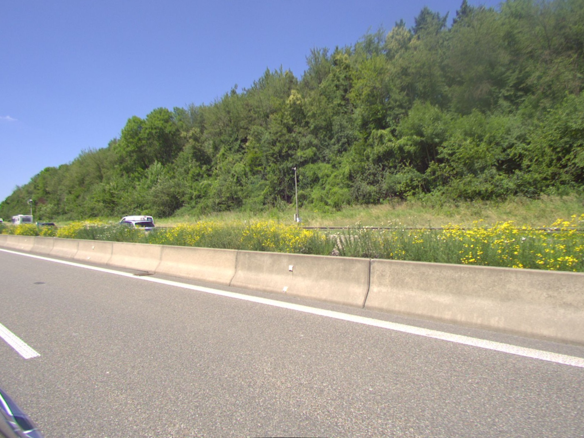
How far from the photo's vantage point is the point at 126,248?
484 inches

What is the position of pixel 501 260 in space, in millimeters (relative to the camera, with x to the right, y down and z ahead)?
(3261, 620, 5700)

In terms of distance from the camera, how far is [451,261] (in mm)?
6067

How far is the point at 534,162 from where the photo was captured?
1044 inches

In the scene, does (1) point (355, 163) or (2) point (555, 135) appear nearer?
(2) point (555, 135)

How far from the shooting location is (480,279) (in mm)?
5041

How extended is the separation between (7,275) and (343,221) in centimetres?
2428

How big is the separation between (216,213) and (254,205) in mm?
6455

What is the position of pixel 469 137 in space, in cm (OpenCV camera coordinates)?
(1496, -667, 3075)

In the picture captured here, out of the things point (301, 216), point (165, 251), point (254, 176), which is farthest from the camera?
point (254, 176)

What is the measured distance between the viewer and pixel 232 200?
50888 mm

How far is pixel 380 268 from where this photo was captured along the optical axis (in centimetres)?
605

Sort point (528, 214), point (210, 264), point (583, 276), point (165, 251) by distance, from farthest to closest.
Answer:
1. point (528, 214)
2. point (165, 251)
3. point (210, 264)
4. point (583, 276)

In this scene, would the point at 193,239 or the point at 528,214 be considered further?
the point at 528,214

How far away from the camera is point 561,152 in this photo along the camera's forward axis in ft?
87.2

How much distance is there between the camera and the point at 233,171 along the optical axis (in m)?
53.8

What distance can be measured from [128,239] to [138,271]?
3721 mm

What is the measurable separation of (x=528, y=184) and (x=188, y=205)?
47.6 m

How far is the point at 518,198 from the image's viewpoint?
26900mm

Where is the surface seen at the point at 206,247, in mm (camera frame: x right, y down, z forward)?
(-2333, 756, 9887)

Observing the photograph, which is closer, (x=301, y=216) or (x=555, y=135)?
(x=555, y=135)

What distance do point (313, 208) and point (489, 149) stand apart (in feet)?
57.4

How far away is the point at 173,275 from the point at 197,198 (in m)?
51.4
